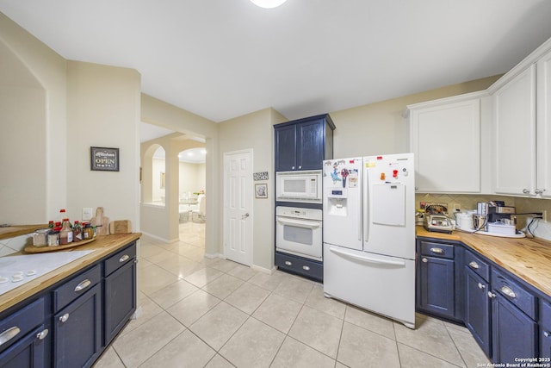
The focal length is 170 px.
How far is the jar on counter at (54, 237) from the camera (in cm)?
140.3
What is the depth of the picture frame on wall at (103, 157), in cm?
172.9
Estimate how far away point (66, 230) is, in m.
1.452
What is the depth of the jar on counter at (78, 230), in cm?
153.0
